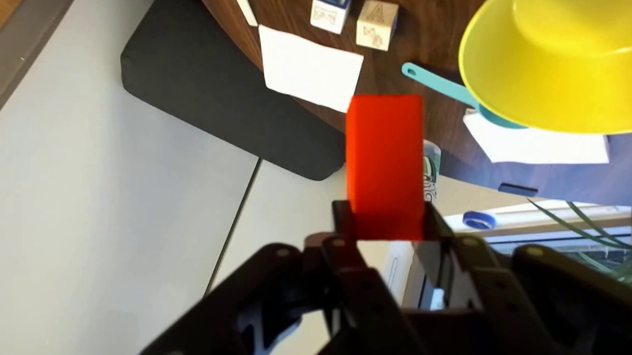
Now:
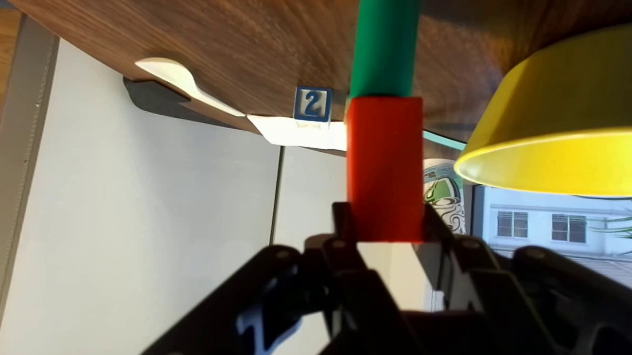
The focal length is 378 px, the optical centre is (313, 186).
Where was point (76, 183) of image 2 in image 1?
[35, 145]
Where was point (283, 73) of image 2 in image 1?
out of view
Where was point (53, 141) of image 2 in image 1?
[25, 97]
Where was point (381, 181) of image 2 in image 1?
moved
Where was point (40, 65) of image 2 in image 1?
[40, 24]
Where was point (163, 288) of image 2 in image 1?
[90, 280]
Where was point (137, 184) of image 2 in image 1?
[99, 164]
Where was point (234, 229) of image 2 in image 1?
[185, 237]
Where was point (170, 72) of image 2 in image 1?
out of view
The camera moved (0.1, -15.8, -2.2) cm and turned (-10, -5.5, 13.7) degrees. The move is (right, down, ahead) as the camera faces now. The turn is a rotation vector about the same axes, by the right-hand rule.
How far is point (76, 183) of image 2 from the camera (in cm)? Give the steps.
In image 1: (35, 145)
Lens distortion: small
With the camera's turn undone = (35, 145) rotated by (10, 5.5, -13.7) degrees = (73, 143)
Parallax in y = 143 - 183 = -40 px
Pixels from centre = 143 - 186 = -43 px
Depth = (focal length * move down - pixels from centre * move ahead) / parallax = (378 * (-15.8) - (-43) * (-2.2)) / (-40) = (-5972.4 - 94.6) / (-40) = -6067 / (-40) = 151.7 cm
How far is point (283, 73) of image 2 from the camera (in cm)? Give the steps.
In image 1: out of view, so can't triangulate
Depth by eye ~ 29.8 cm
